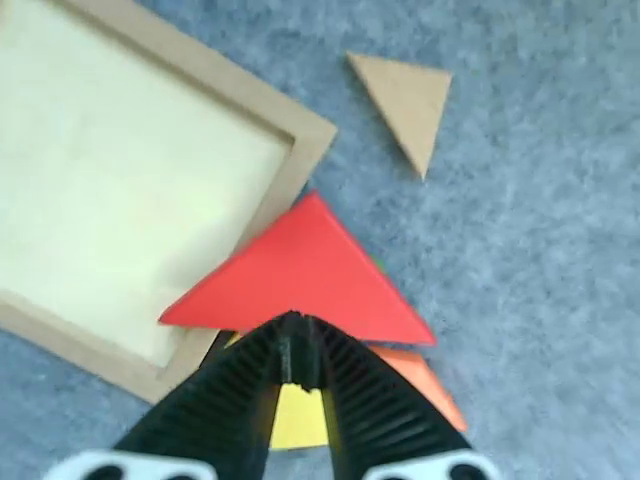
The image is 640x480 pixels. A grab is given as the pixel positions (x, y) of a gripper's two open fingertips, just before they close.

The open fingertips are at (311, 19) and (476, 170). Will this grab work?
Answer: Yes

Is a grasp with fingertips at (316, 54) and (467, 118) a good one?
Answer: Yes

